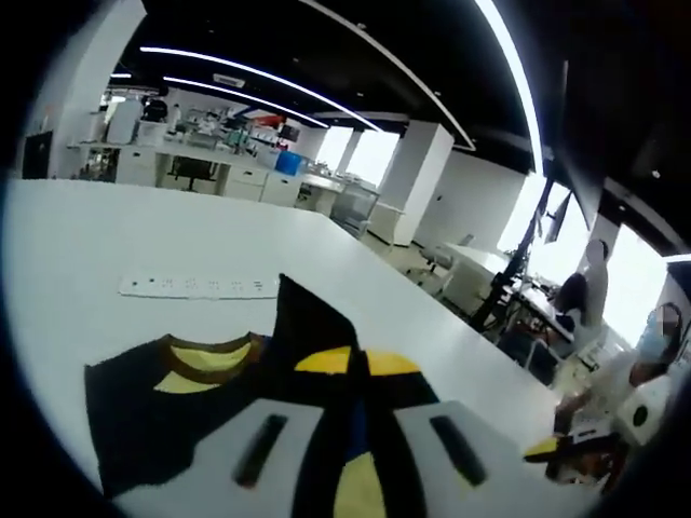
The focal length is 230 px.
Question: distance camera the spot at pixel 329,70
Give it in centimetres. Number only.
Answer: 317.6

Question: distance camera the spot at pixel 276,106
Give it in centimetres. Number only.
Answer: 530.8

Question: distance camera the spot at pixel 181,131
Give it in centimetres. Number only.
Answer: 313.2

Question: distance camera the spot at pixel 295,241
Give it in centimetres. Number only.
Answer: 65.2

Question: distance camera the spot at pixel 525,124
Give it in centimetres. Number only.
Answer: 232.1

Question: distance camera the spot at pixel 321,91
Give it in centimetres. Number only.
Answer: 432.7

